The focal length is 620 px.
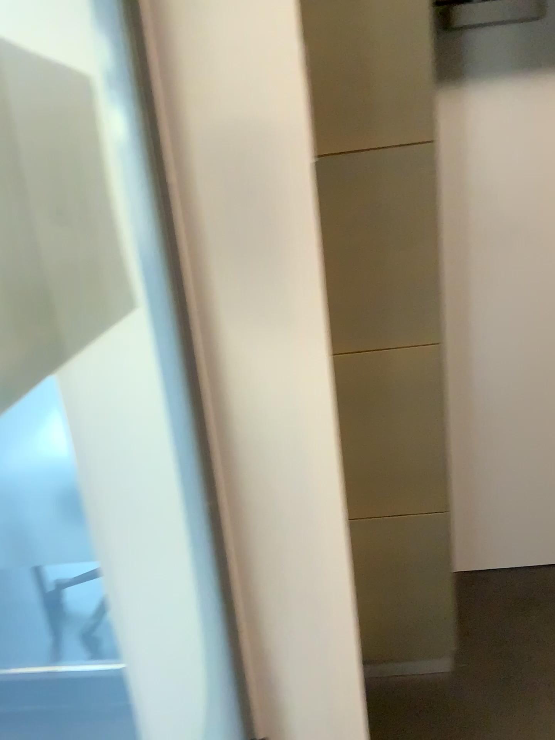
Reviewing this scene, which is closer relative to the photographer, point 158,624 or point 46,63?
point 158,624

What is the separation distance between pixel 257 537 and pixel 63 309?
79 cm

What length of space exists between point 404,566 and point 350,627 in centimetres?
47

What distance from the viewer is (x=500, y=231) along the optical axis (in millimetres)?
2041

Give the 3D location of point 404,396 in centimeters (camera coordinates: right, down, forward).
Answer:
(35, 9, 169)

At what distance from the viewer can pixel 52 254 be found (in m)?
0.75

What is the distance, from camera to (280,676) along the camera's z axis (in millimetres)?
1459

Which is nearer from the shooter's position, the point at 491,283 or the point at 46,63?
the point at 46,63

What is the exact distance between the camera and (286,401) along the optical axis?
4.13 feet

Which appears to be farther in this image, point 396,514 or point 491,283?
point 491,283

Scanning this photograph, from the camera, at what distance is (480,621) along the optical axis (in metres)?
2.13

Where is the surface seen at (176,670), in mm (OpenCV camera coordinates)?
(-123, 381, 760)

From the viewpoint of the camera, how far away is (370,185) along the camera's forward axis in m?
1.55

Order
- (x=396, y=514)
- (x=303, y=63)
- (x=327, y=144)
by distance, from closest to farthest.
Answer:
(x=303, y=63)
(x=327, y=144)
(x=396, y=514)

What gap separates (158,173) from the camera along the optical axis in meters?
1.13

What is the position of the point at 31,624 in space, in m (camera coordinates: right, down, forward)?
(-0.84, 0.90, 2.11)

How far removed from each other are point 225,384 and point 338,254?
0.50 meters

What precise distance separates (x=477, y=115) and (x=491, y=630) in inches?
66.8

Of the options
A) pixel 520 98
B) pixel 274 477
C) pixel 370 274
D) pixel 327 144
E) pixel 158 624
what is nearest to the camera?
pixel 158 624

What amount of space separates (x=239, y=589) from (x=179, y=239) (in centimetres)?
78

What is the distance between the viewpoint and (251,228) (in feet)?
3.79

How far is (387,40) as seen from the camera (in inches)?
57.2

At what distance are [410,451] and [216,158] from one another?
1.00 metres
